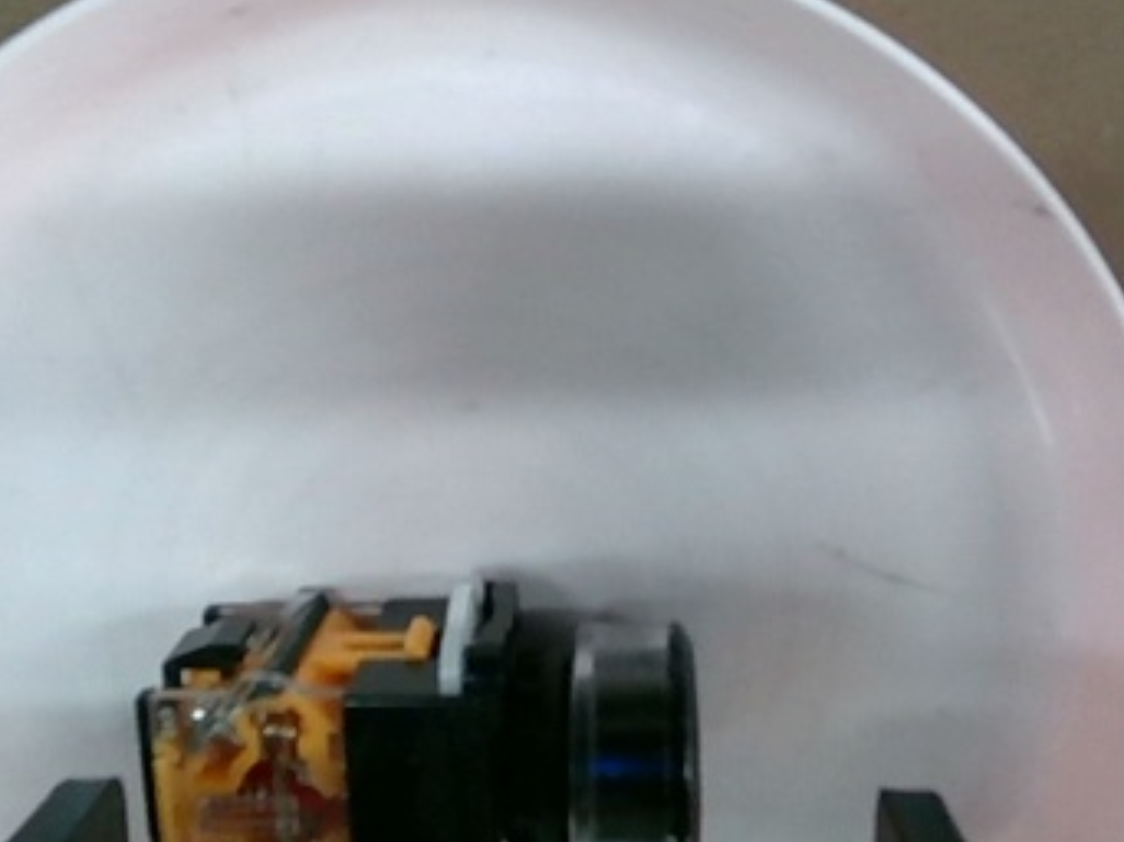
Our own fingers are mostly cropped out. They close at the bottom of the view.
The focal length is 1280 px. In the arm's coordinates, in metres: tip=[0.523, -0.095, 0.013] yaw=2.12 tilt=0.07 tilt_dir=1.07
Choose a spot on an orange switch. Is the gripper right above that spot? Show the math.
Orange switch: pixel (405, 767)
Spot straight below the gripper: (512, 821)
Error right in the picture ≈ -0.012 m
Error up in the picture ≈ 0.015 m
Picture right, in the arm's axes = (cos(yaw), sin(yaw)) = (cos(2.12), sin(2.12)) = (-0.522, 0.853)
Picture up, in the arm's axes = (-sin(yaw), cos(yaw)) = (-0.853, -0.522)
Move = error right · picture right + error up · picture up = -0.012 · (-0.522, 0.853) + 0.015 · (-0.853, -0.522) = (-0.007, -0.018) m
Goal = tip + move = (0.523, -0.095) + (-0.007, -0.018) = (0.516, -0.113) m
Distance to move = √((-0.007)² + (-0.018)²) = 0.019 m
Lined up (within 0.02 m)? 0.019 < 0.02, so yes
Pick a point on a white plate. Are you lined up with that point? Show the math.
White plate: pixel (455, 222)
Spot straight below the gripper: (512, 821)
Error right in the picture ≈ -0.006 m
Error up in the picture ≈ 0.076 m
Picture right, in the arm's axes = (cos(yaw), sin(yaw)) = (cos(2.12), sin(2.12)) = (-0.522, 0.853)
Picture up, in the arm's axes = (-sin(yaw), cos(yaw)) = (-0.853, -0.522)
Move = error right · picture right + error up · picture up = -0.006 · (-0.522, 0.853) + 0.076 · (-0.853, -0.522) = (-0.062, -0.045) m
Goal = tip + move = (0.523, -0.095) + (-0.062, -0.045) = (0.461, -0.140) m
Distance to move = √((-0.062)² + (-0.045)²) = 0.077 m
Lined up (within 0.02 m)? 0.077 ≥ 0.02, so no
